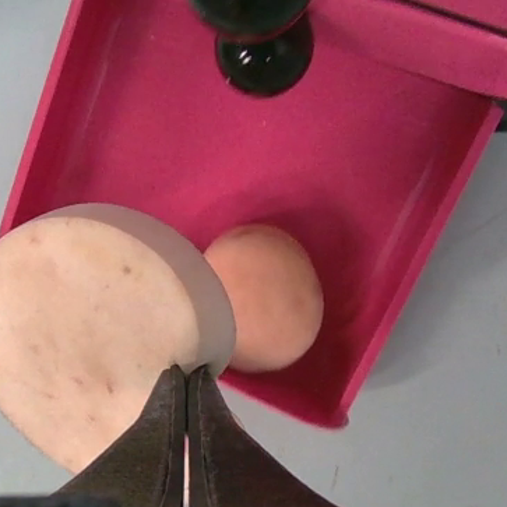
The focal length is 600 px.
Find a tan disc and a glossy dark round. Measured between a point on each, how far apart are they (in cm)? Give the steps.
Tan disc: pixel (95, 299), depth ≈ 14.5 cm
Glossy dark round: pixel (247, 6), depth ≈ 12.2 cm
Difference across the image ≈ 6.9 cm
Depth difference = 14.5 - 12.2 = 2.3 cm
Distance = √(difference across the image² + depth difference²) = √(6.9² + 2.3²) = 7.3 cm
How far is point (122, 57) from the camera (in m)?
0.27
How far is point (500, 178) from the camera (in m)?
0.27
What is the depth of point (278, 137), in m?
0.27
